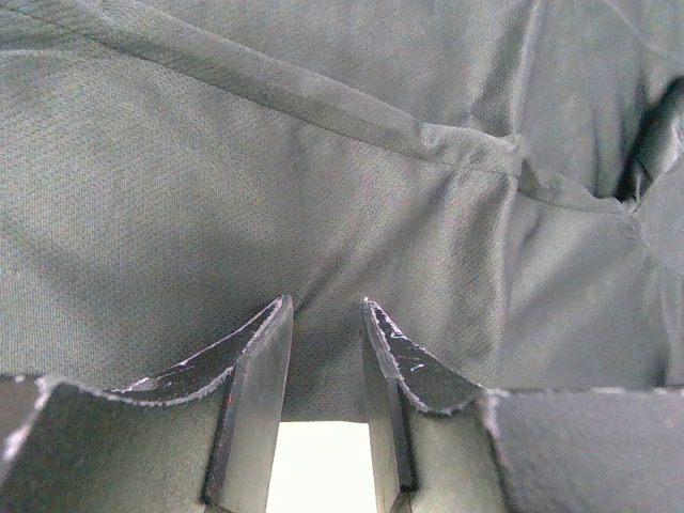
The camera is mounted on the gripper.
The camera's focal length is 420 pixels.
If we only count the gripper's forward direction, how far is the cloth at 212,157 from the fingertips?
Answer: 3.7 cm
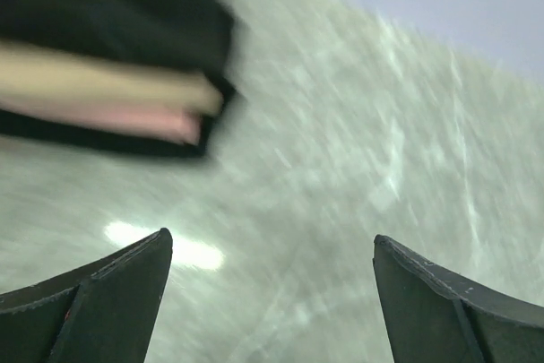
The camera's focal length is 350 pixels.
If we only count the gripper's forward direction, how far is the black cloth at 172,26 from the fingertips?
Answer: 23.9 cm
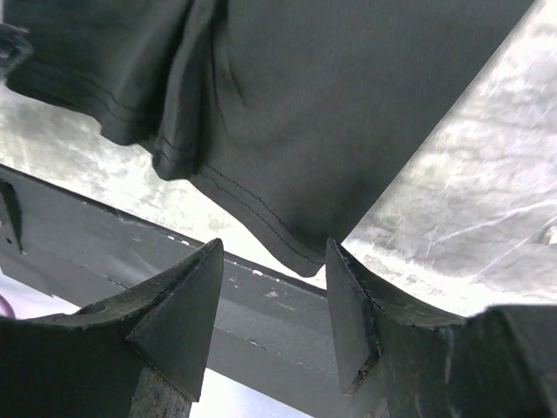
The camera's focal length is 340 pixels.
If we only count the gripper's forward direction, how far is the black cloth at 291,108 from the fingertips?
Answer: 5.4 cm
